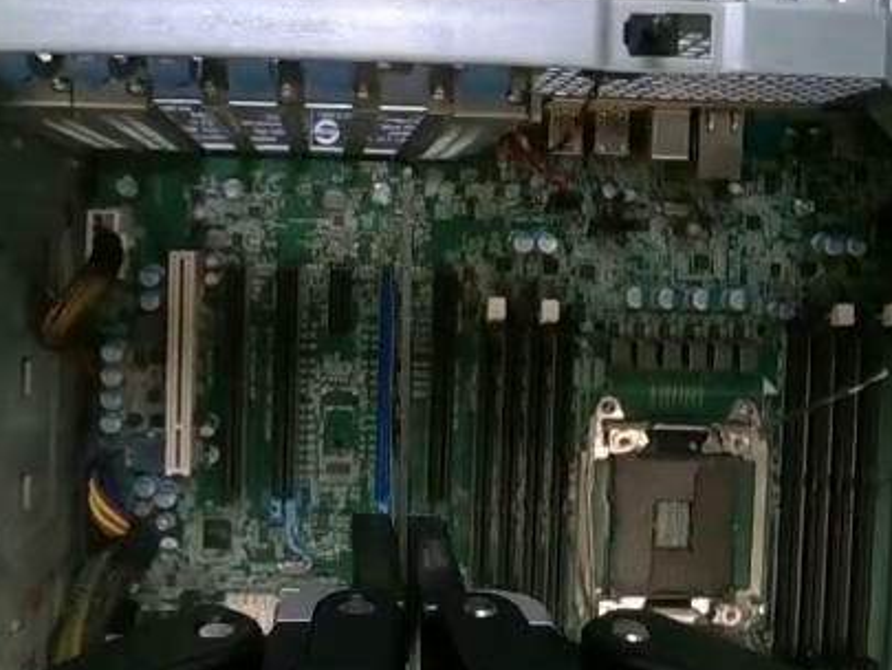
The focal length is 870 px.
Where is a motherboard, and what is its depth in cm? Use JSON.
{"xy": [523, 342], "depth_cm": 34.3}
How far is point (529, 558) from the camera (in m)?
0.344
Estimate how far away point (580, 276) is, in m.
0.346
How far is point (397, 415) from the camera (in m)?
0.345
